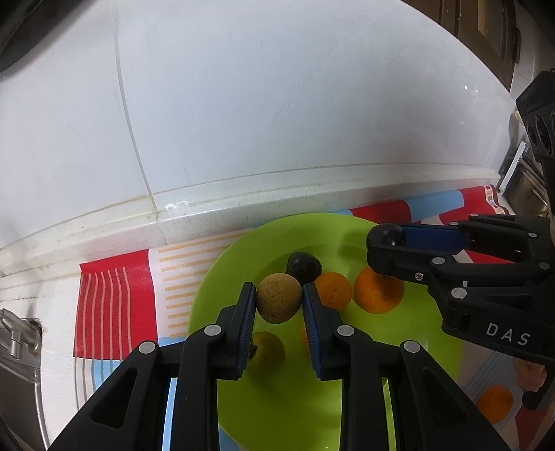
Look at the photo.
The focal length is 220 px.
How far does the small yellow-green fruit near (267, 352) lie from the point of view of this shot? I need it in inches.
4.6 in
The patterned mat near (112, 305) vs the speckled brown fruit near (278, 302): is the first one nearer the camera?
no
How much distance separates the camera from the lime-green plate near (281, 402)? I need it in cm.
10.8 cm
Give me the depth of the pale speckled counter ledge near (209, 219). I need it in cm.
18.8 cm
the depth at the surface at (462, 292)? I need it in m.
0.062 m
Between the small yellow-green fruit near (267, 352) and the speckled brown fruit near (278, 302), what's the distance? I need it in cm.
4.1 cm
